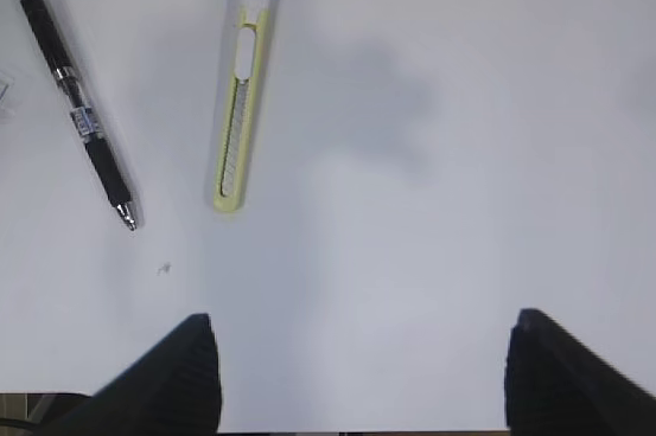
Question: Is the pen at (43, 26) to the gripper's left or to its right?
Answer: That's left.

Question: Which way is the slim yellow-green plastic utility knife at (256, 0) from the fingertips, left or right, and how far?
Answer: Roughly 2.0 in to the left for the slim yellow-green plastic utility knife.

Question: What is the remaining forward travel for the fingers to reach the pen at (43, 26)?
Answer: Approx. 9.2 in.

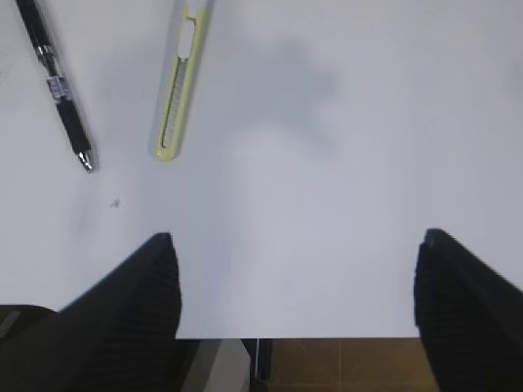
Question: Is the pen to the gripper's left or to its right?
Answer: That's left.

Question: Which way is the slim yellow-green plastic utility knife at (192, 23) from the fingertips, left or right, and how far?
Answer: Roughly 2.7 in to the left for the slim yellow-green plastic utility knife at (192, 23).

Question: What is the remaining forward travel for the fingers to reach the pen?
Answer: Approx. 9.1 in.

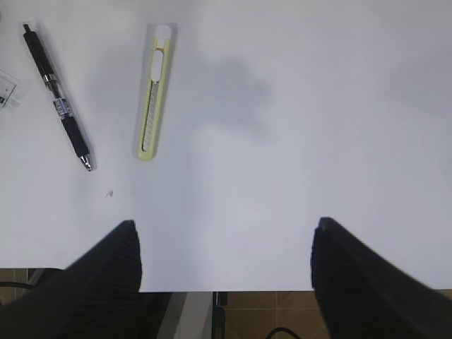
Question: Is the slim yellow-green plastic utility knife to the gripper's left or to its right?
Answer: That's left.

Question: Which way is the pen at (35, 46) from the fingertips, left or right, and how far?
Answer: Roughly 6.6 in to the left for the pen at (35, 46).

Question: What is the remaining forward travel for the fingers to reach the slim yellow-green plastic utility knife?
Answer: Approx. 8.8 in.

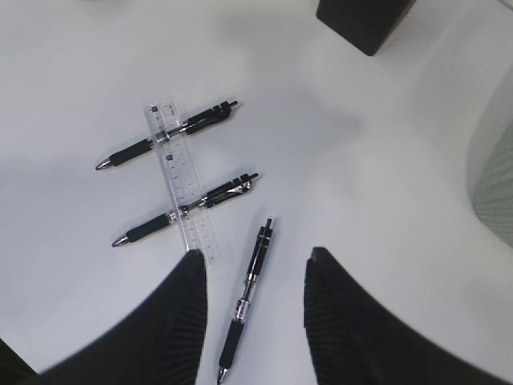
Question: Is the ruler to the gripper's left or to its right?
Answer: That's left.

Question: Which way is the black pen at (241, 184) from the fingertips, left or right, and how far?
Answer: Roughly 0.3 in to the left for the black pen at (241, 184).

Question: What is the remaining forward travel for the fingers to reach the ruler?
Answer: Approx. 9.5 in.

